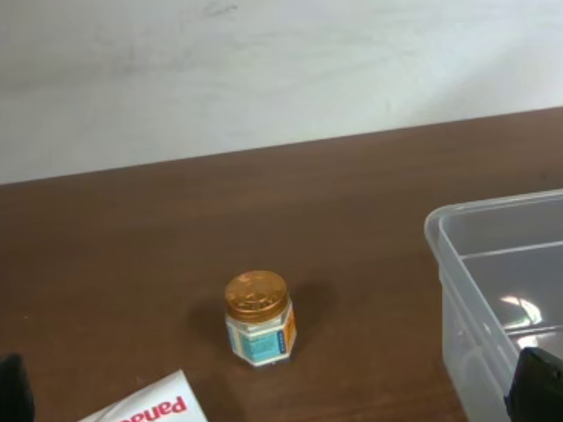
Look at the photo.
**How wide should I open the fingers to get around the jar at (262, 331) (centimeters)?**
4.3

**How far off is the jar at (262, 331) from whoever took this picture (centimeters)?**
30.8

